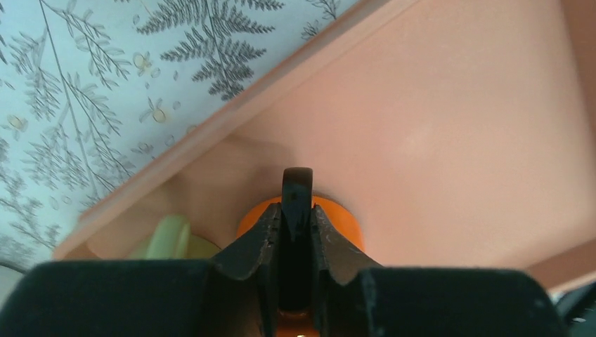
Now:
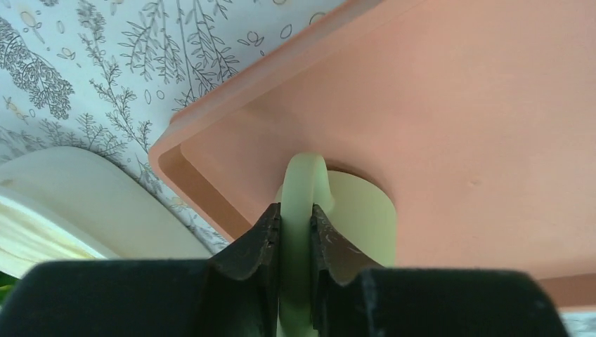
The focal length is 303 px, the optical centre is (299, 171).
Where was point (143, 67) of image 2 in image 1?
[48, 179]
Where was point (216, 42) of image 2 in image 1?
[113, 153]
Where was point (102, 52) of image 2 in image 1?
[7, 170]
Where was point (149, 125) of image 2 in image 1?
[58, 228]
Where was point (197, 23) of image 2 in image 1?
[95, 140]
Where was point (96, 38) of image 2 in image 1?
[1, 160]
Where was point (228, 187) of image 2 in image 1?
hidden
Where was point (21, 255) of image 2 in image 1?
out of view
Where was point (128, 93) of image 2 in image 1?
[35, 203]
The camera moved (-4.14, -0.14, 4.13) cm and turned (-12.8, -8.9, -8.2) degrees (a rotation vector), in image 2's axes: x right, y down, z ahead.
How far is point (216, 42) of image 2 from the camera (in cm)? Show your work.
Match in image 1: (113, 153)
Lens distortion: small
Corrected for the turn = (113, 153) rotated by (12.8, 8.9, 8.2) degrees = (175, 65)
Parallax in x = 175 − 216 = -41 px
Pixels from centre = 175 − 299 = -124 px
Depth = (focal length × move right − pixels from centre × move ahead) ÷ parallax = (303 × (-4.14) − (-124) × 4.13) ÷ (-41) = (-1254.42 − (-512.12)) ÷ (-41) = -742.3 ÷ (-41) = 18.1 cm
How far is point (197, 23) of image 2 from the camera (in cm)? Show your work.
Match in image 1: (95, 140)
Lens distortion: small
Corrected for the turn = (95, 140) rotated by (12.8, 8.9, 8.2) degrees = (159, 49)
Parallax in x = 159 − 197 = -38 px
Pixels from centre = 159 − 299 = -140 px
Depth = (focal length × move right − pixels from centre × move ahead) ÷ parallax = (303 × (-4.14) − (-140) × 4.13) ÷ (-38) = (-1254.42 − (-578.2)) ÷ (-38) = -676.22 ÷ (-38) = 17.8 cm
